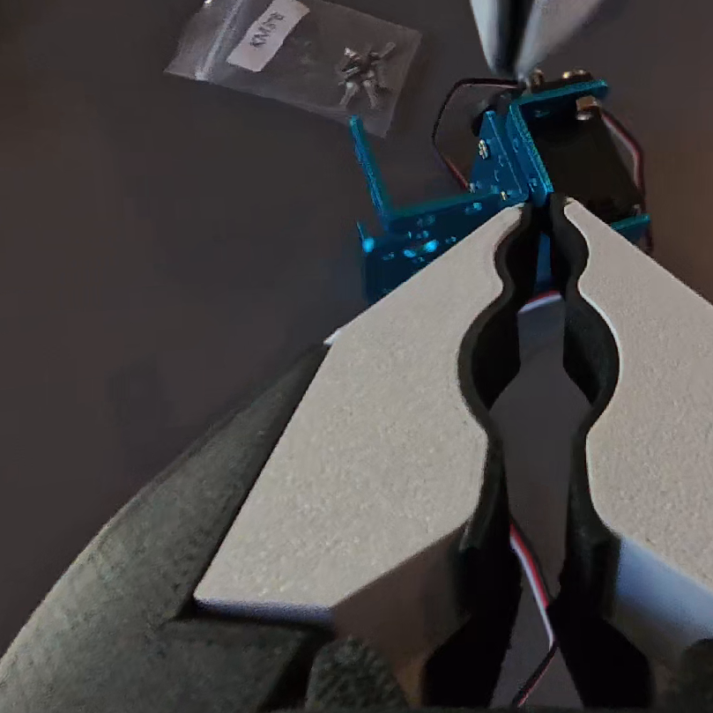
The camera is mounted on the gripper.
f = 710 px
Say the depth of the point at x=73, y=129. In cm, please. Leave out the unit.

21.0

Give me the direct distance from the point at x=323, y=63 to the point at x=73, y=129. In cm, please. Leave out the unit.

6.8

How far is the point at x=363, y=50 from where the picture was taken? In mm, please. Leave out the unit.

215

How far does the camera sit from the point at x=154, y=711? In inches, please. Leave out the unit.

2.7

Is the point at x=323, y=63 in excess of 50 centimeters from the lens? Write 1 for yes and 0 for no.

0

